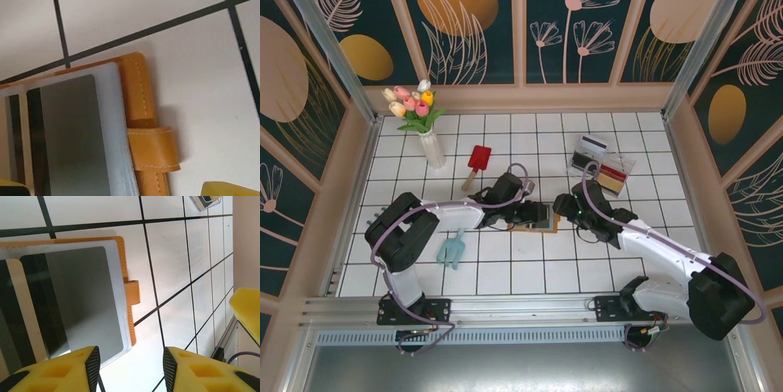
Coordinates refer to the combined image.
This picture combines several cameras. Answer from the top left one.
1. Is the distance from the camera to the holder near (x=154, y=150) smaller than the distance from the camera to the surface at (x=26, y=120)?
yes
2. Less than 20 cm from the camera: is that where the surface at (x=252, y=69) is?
yes
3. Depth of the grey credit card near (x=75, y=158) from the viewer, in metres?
I'd say 0.196 m.
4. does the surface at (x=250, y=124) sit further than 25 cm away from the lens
no
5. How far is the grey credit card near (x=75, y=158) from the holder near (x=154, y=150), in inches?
Best guess: 1.8 in.
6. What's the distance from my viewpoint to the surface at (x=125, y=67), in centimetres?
The depth is 18.8 cm.
